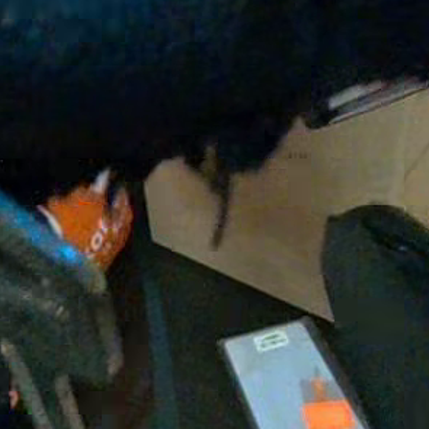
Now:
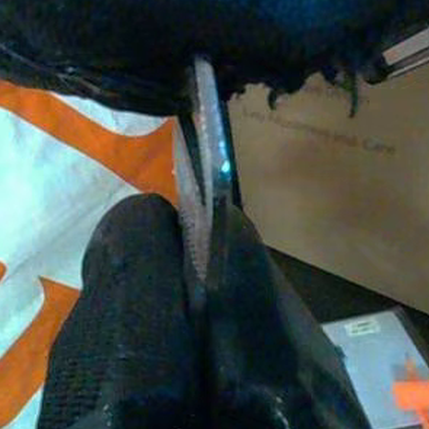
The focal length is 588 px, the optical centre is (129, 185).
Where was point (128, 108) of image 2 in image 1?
moved
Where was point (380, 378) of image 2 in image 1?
[289, 398]
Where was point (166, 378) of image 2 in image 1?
on the gripper
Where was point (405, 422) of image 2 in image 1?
out of view
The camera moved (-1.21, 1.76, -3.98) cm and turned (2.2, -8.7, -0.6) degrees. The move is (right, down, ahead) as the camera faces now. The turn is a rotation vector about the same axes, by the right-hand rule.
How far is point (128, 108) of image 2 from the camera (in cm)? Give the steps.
Match in image 1: it moved, so can't triangulate
Depth ~ 7.8 cm
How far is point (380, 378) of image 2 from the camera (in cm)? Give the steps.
Match in image 1: (289, 398)
Lens distortion: small
With the camera's turn undone = (289, 398) rotated by (-2.2, 8.7, 0.6) degrees = (391, 439)
Parallax in y = 439 - 378 = 61 px
Pixels from centre = 439 - 185 = 254 px
Depth = (focal length * move down - pixels from centre * move ahead) / parallax = (588 * 1.76 - 254 * (-3.98)) / 61 = (1034.88 - (-1010.92)) / 61 = 2045.8 / 61 = 33.5 cm
